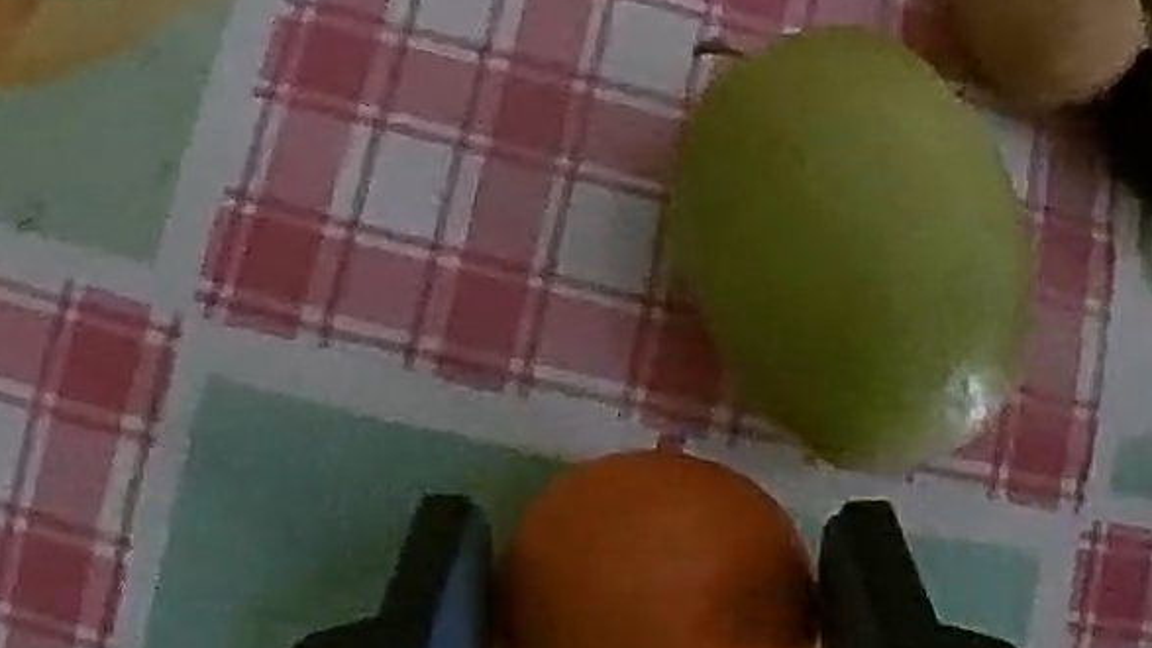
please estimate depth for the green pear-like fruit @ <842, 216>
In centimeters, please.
The green pear-like fruit @ <842, 216> sits about 12.6 centimeters away.
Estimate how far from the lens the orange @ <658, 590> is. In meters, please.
0.113 meters, roughly.
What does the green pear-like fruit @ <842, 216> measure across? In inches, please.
1.5 inches, roughly.
